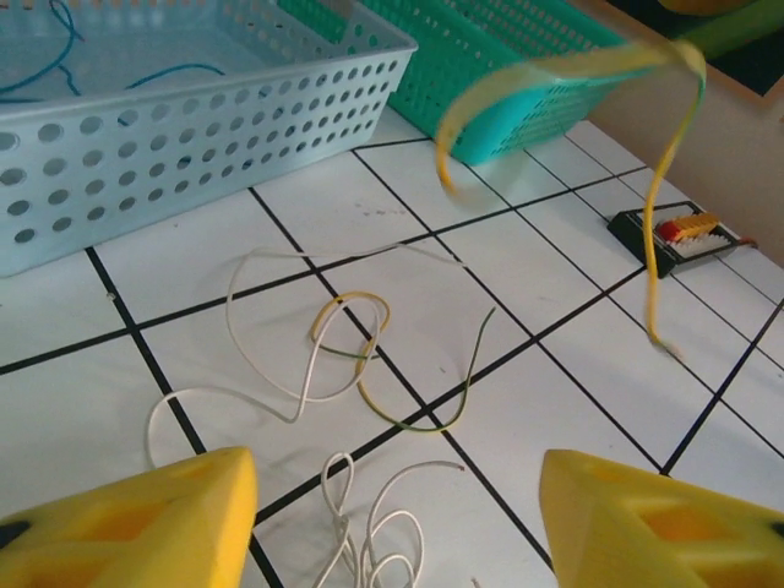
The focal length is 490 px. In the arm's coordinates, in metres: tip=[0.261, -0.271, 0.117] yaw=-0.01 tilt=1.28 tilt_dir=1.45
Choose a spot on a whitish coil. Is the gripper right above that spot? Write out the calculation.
Whitish coil: at (369, 539)
Spot straight below the gripper: below the picture
Error right in the picture ≈ 0.029 m
Error up in the picture ≈ 0.024 m
Picture right, in the arm's axes = (cos(yaw), sin(yaw)) = (cos(-0.01), sin(-0.01)) = (1.000, -0.010)
Picture up, in the arm's axes = (-sin(yaw), cos(yaw)) = (0.010, 1.000)
Move = error right × picture right + error up × picture up = 0.029 × (1.000, -0.010) + 0.024 × (0.010, 1.000) = (0.029, 0.024) m
New position = tip + move = (0.261, -0.271) + (0.029, 0.024) = (0.290, -0.247) m
Length of the move = √(0.029² + 0.024²) = 0.038 m
Lined up (within 0.02 m)? 0.038 ≥ 0.02, so no
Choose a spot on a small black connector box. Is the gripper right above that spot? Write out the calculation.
Small black connector box: at (680, 239)
Spot straight below the gripper: below the picture
Error right in the picture ≈ 0.304 m
Error up in the picture ≈ 0.304 m
Picture right, in the arm's axes = (cos(yaw), sin(yaw)) = (cos(-0.01), sin(-0.01)) = (1.000, -0.010)
Picture up, in the arm's axes = (-sin(yaw), cos(yaw)) = (0.010, 1.000)
Move = error right × picture right + error up × picture up = 0.304 × (1.000, -0.010) + 0.304 × (0.010, 1.000) = (0.307, 0.301) m
New position = tip + move = (0.261, -0.271) + (0.307, 0.301) = (0.568, 0.030) m
Length of the move = √(0.307² + 0.301²) = 0.430 m
Lined up (within 0.02 m)? 0.430 ≥ 0.02, so no
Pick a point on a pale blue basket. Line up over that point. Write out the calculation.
Pale blue basket: at (185, 161)
Spot straight below the gripper: below the picture
Error right in the picture ≈ -0.088 m
Error up in the picture ≈ 0.177 m
Picture right, in the arm's axes = (cos(yaw), sin(yaw)) = (cos(-0.01), sin(-0.01)) = (1.000, -0.010)
Picture up, in the arm's axes = (-sin(yaw), cos(yaw)) = (0.010, 1.000)
Move = error right × picture right + error up × picture up = -0.088 × (1.000, -0.010) + 0.177 × (0.010, 1.000) = (-0.086, 0.178) m
New position = tip + move = (0.261, -0.271) + (-0.086, 0.178) = (0.175, -0.093) m
Length of the move = √((-0.086)² + 0.178²) = 0.198 m
Lined up already (within 0.02 m)? 0.198 ≥ 0.02, so no
